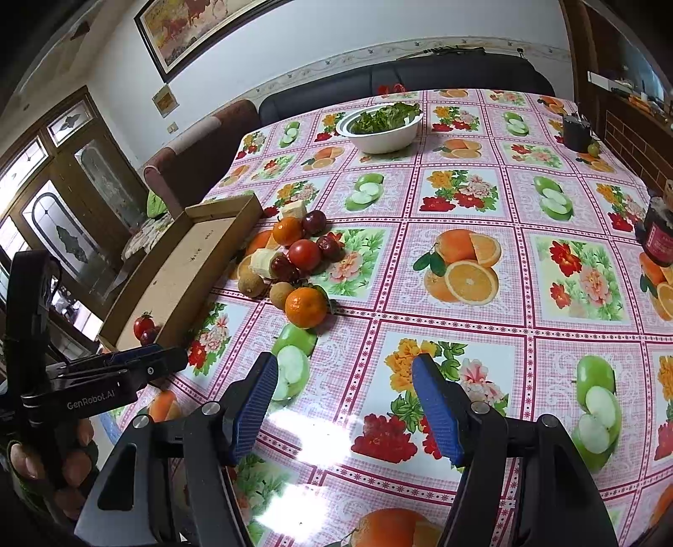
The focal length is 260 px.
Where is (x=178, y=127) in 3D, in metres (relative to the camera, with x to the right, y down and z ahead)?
(-1.634, -1.608, 1.803)

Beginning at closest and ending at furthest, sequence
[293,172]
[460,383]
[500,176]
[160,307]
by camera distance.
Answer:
[460,383] → [500,176] → [160,307] → [293,172]

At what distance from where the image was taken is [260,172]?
1.644 ft

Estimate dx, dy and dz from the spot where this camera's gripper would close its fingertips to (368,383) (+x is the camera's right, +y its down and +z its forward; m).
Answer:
(0.017, 0.031, 0.048)

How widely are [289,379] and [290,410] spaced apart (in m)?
0.026

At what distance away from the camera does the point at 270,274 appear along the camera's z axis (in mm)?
260

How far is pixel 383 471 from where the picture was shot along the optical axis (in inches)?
5.22

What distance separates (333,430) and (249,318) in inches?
5.77

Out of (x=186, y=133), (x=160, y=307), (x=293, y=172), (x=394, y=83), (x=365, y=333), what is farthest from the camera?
(x=186, y=133)

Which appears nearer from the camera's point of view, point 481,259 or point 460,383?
point 460,383

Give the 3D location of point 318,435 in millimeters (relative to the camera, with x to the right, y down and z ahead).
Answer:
(-17, 102, 161)

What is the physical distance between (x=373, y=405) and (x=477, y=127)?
1.583 ft

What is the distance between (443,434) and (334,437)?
10.6 cm

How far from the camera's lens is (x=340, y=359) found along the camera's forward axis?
0.643 ft

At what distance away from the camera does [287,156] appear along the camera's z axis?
0.504 m

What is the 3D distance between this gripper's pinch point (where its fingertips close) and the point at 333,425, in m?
0.067

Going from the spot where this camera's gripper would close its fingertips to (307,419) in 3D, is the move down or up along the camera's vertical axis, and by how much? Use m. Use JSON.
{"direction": "down", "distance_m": 0.058}

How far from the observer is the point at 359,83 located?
1138mm

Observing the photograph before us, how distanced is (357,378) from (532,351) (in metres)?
0.133

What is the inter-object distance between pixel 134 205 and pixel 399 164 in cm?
352.6

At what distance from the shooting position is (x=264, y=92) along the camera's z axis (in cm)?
147.3

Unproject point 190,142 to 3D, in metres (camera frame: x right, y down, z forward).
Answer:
(-0.906, -0.875, 1.158)

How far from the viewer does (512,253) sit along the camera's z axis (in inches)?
7.88

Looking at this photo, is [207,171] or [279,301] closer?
[279,301]

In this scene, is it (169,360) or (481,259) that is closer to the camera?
(169,360)

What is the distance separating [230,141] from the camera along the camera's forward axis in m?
1.420

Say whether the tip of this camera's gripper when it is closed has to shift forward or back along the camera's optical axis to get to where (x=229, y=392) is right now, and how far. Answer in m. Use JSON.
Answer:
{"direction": "back", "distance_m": 0.045}
